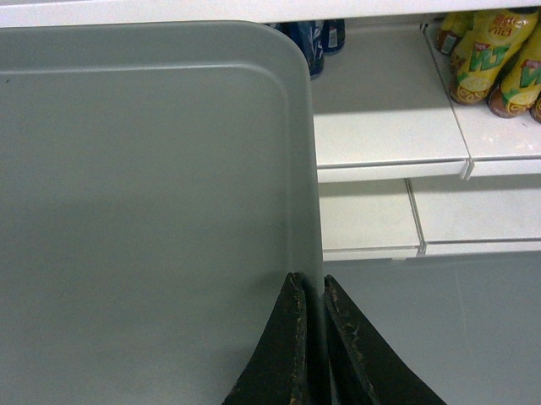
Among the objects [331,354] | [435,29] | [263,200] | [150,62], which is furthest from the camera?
[435,29]

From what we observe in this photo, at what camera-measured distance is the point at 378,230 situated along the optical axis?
790 millimetres

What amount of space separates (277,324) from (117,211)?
0.237 ft

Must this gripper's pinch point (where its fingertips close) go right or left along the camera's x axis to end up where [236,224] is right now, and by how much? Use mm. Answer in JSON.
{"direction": "left", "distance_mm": 22}

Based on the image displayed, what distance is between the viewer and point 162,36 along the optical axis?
0.136 meters

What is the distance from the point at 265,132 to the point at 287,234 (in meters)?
0.041

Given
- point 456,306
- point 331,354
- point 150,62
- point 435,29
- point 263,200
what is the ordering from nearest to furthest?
1. point 331,354
2. point 263,200
3. point 150,62
4. point 435,29
5. point 456,306

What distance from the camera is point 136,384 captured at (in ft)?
0.304

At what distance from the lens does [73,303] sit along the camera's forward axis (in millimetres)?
108

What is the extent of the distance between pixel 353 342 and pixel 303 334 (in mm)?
11

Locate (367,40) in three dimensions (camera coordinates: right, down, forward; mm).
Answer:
(192, -354, 704)

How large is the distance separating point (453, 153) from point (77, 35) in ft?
1.876

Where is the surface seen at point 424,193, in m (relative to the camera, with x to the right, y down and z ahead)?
(0.363, -0.038, 0.822)

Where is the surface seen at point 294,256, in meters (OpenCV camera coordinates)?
(0.006, 0.016, 0.113)

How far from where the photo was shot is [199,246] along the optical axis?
111 mm

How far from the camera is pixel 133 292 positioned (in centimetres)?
10.9

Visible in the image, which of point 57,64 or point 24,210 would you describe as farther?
point 57,64

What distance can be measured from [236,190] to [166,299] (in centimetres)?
4.3

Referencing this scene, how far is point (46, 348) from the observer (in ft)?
0.334

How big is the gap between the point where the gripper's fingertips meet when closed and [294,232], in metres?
0.020

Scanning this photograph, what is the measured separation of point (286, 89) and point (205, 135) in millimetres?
36

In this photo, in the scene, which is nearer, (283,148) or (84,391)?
(84,391)

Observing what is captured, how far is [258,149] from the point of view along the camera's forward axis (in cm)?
12.7

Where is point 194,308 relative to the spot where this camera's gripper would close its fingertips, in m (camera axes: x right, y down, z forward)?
(-0.035, 0.009, 0.006)

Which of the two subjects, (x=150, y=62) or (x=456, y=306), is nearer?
(x=150, y=62)

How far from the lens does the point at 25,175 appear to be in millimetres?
127

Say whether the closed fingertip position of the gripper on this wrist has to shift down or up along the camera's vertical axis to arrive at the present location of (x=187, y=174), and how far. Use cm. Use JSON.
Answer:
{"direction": "up", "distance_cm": 3.6}
